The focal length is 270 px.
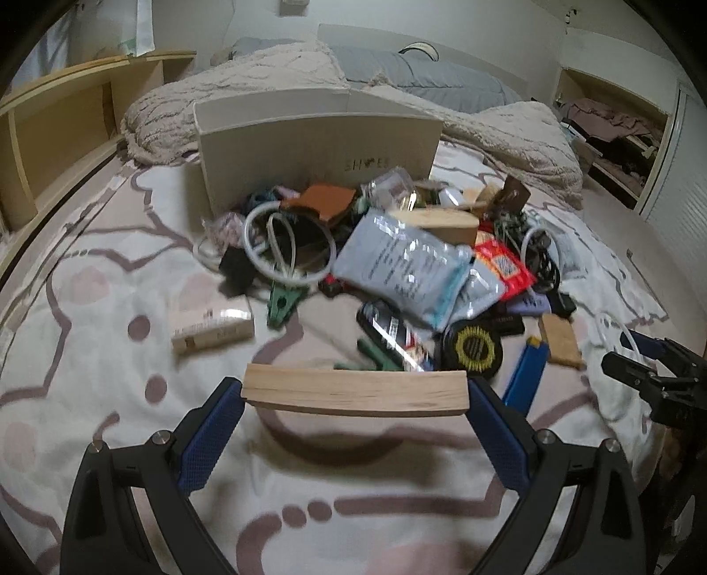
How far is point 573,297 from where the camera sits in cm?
23.8

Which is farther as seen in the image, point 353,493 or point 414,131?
point 414,131

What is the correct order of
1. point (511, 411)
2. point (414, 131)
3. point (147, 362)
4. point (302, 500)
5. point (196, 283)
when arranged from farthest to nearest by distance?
point (414, 131)
point (196, 283)
point (147, 362)
point (302, 500)
point (511, 411)

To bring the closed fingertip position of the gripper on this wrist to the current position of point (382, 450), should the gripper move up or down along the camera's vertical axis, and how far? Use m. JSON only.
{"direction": "down", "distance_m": 0.044}

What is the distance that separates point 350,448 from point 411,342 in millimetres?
80

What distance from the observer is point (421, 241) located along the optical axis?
20.6 cm

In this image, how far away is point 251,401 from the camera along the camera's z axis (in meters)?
0.105

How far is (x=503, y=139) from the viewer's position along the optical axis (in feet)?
1.590

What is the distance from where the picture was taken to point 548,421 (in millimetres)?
142

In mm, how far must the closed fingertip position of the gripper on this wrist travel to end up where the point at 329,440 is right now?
40

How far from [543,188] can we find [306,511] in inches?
27.89

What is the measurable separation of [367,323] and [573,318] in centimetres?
22.6

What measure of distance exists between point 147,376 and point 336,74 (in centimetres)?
88.4

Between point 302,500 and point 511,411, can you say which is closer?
point 511,411

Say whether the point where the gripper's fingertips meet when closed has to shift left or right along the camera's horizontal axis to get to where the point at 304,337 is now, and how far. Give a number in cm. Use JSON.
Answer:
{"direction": "left", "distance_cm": 3.1}

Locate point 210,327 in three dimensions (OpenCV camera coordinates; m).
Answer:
(-0.084, 0.015, 0.147)

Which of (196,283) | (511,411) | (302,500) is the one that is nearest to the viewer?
(511,411)

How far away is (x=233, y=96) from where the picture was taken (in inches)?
12.95

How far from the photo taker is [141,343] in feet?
0.488

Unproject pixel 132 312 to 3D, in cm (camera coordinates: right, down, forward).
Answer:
(-17.1, 0.7, 16.3)

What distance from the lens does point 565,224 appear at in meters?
0.375

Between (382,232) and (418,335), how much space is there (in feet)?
0.284

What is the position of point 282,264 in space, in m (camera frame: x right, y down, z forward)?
(-0.052, -0.030, 0.201)

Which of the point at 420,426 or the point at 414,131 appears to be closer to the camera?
the point at 420,426

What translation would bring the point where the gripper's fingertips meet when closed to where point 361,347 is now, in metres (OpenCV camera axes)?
(0.007, -0.006, 0.044)

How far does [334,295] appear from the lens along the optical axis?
8.28 inches

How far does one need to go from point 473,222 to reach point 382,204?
9.1 cm
